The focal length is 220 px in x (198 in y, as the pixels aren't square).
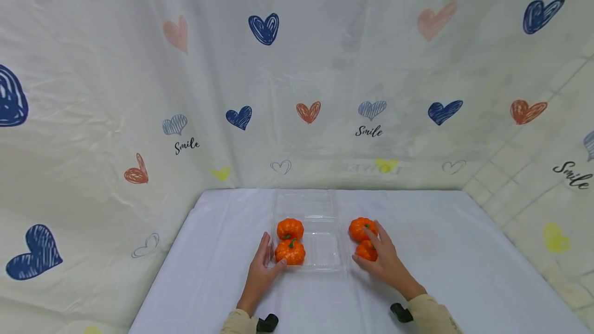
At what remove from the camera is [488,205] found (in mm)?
722

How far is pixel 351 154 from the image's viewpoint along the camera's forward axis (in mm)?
795

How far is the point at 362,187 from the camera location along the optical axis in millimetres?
896

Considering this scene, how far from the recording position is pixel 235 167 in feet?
2.65

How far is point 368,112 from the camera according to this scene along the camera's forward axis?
678mm

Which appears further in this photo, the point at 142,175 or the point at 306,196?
the point at 306,196

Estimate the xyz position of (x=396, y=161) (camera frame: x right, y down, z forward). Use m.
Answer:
(0.383, -0.022, 0.789)

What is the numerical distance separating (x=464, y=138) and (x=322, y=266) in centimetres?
61.6

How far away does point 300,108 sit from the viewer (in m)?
0.67

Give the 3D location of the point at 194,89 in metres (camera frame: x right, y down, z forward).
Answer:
(-0.254, -0.229, 0.581)

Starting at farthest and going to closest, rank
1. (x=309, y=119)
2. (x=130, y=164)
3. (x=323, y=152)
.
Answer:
(x=323, y=152)
(x=309, y=119)
(x=130, y=164)

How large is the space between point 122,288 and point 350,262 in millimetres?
569

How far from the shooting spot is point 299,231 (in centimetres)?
62.6

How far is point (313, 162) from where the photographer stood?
0.82m

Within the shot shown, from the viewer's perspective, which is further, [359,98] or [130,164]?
[359,98]

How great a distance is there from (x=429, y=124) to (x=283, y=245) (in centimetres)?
59.5

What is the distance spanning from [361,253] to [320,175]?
368mm

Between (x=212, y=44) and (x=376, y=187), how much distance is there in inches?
30.22

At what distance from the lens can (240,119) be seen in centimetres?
67.8

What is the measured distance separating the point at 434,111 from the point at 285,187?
0.58 m

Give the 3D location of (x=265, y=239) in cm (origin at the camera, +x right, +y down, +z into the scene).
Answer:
(-6.8, 22.3, 60.7)

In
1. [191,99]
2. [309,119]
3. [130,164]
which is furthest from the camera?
[309,119]
